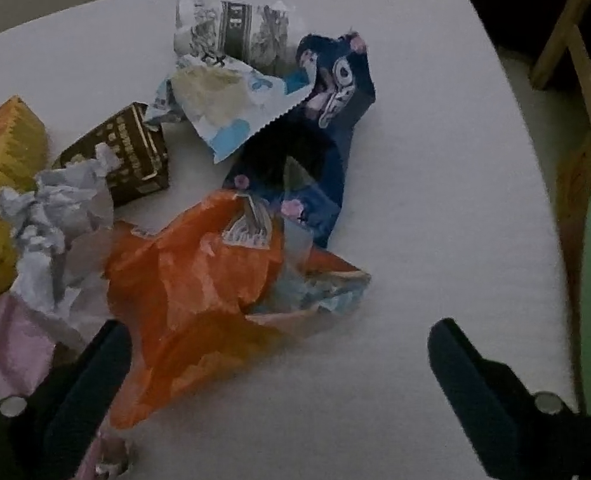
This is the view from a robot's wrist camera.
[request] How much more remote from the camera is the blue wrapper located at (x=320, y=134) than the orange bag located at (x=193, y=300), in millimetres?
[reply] 41
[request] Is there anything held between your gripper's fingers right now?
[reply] No, the fingers are wide open and not gripping anything.
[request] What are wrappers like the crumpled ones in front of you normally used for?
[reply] They are normally used to package and protect products such as snacks or sweets.
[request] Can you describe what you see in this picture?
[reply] Several crumpled wrappers and packets in orange, dark blue, white, brown, yellow and pink lie on a pale surface, with two dark gripper fingers at the lower edges.
